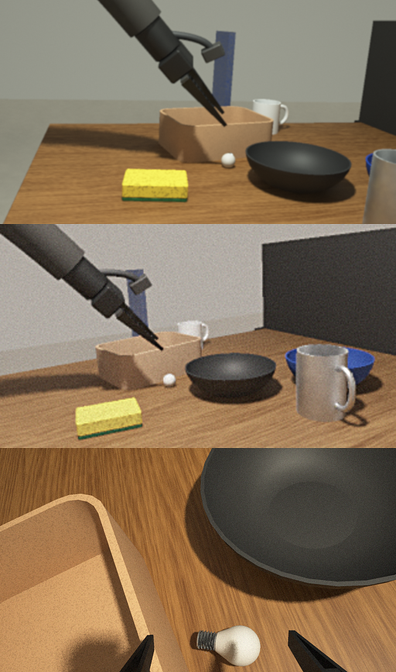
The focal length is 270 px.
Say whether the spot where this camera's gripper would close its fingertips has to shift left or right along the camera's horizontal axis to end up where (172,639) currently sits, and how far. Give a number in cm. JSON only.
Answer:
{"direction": "left", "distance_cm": 2.9}

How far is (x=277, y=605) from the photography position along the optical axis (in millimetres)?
216

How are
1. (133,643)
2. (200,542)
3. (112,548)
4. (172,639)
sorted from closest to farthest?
(112,548)
(172,639)
(133,643)
(200,542)

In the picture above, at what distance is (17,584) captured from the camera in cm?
25.6

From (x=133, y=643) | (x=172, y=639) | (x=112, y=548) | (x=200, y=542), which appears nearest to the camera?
(x=112, y=548)

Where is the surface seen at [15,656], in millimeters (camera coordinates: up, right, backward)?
(-84, -159, -235)

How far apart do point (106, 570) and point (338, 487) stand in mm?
234

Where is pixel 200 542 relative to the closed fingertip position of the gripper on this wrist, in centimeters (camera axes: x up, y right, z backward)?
(5.1, -0.8, -14.2)

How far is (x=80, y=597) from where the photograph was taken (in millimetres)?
251

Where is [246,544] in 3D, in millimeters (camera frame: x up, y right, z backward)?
(13, 40, -225)

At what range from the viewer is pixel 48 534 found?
0.225 m

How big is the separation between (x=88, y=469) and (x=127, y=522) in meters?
0.111

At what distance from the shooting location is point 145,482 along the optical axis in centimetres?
31.1

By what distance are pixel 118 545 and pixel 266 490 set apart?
0.525 ft

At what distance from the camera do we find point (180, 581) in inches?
9.56

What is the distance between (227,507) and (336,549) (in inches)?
3.87

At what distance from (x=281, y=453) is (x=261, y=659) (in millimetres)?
196

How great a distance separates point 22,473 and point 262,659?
1.243ft

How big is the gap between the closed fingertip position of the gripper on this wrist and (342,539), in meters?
0.167

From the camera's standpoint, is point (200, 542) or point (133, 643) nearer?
point (133, 643)

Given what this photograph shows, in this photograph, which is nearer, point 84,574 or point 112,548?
point 112,548

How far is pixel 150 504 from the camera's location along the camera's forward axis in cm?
29.3

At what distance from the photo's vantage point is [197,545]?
25.7 centimetres

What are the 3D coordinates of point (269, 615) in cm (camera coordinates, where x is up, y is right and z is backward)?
(-4.4, 5.6, -21.4)

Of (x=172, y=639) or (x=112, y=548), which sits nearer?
(x=112, y=548)

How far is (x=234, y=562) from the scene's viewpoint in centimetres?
24.1

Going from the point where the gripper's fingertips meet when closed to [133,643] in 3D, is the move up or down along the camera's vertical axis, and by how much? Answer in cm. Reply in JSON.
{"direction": "down", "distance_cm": 3.4}
